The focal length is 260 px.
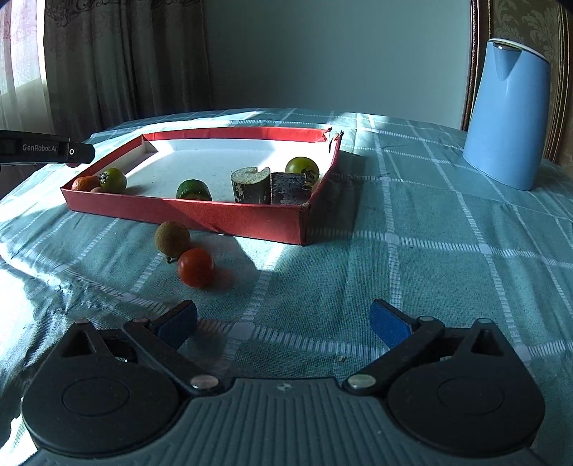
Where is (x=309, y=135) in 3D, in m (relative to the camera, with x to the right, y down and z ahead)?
(0.035, -0.136, 0.334)

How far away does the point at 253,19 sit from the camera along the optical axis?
927mm

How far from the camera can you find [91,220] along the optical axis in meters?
0.250

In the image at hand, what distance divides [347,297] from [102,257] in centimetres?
20.7

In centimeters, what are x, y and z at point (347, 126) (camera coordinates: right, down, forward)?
(12.2, -21.6, 47.4)

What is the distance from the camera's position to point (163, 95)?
3.321 feet

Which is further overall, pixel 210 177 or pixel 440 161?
pixel 440 161

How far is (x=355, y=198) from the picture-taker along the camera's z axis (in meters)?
0.256

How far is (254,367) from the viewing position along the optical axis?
125 millimetres

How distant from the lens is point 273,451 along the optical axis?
0.037 meters

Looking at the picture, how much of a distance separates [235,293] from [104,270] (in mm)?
121

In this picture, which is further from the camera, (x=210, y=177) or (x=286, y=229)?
(x=210, y=177)

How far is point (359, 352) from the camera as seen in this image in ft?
0.427

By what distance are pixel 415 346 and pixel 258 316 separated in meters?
0.101

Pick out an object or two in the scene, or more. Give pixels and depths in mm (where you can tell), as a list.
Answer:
- tan fruit (172,233): 189 mm
- blue jug (506,114)
- green fruit (114,179): 266 mm
- green chunk (194,189): 230 mm
- red tray (229,218): 202 mm
- loose tomato (196,267): 166 mm

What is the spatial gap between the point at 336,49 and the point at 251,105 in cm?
50.6

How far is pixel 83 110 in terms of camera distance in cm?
75.2

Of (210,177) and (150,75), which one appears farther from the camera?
(150,75)
